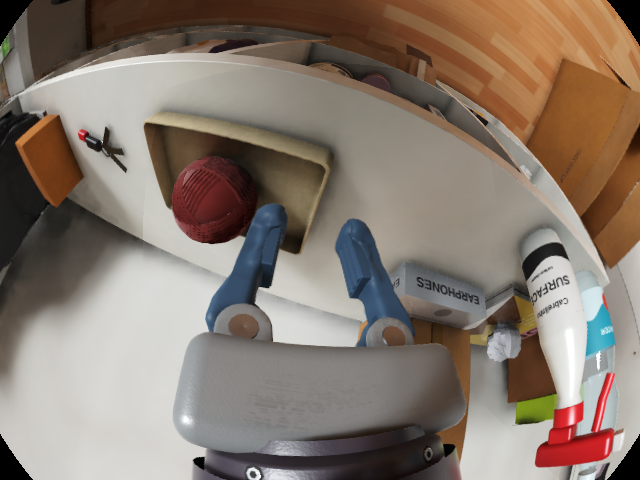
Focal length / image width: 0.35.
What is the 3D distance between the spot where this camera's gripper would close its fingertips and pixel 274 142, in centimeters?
8.3

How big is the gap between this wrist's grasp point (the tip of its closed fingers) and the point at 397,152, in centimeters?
9.8

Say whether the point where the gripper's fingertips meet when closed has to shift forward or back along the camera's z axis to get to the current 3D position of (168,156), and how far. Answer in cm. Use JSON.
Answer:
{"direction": "forward", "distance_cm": 8.3}

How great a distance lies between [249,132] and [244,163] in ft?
0.14

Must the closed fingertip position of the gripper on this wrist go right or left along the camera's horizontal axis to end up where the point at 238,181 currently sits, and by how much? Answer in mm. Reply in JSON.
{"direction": "left", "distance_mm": 63}

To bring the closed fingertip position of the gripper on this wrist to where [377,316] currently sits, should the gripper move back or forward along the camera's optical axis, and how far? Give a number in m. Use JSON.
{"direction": "back", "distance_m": 0.041}

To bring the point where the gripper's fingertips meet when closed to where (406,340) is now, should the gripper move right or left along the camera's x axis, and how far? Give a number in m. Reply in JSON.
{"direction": "right", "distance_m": 0.035}

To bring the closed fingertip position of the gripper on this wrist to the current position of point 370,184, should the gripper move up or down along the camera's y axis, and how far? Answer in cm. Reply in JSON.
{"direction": "up", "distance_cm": 4.3}

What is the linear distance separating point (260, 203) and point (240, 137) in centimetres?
9.2

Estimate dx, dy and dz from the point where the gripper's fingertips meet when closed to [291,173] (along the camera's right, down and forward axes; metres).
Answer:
(-0.022, -0.054, 0.074)

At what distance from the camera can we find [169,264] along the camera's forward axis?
1.422 ft

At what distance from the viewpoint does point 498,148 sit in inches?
8.75

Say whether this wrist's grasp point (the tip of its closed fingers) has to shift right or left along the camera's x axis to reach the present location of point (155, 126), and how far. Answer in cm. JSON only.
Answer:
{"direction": "left", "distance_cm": 16.4}

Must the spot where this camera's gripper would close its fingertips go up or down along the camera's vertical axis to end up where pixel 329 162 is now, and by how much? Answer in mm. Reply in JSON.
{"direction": "up", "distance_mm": 52}

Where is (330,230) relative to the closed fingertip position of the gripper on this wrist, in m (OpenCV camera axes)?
(0.016, -0.005, 0.127)

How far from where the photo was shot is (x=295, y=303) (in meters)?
0.47

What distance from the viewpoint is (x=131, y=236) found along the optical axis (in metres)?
0.44

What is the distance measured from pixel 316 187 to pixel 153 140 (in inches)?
7.14

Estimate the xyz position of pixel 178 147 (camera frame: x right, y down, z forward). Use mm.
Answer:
(-151, -99, 194)

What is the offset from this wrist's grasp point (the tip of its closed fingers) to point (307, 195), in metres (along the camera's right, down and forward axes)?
(-0.008, -0.037, 0.091)
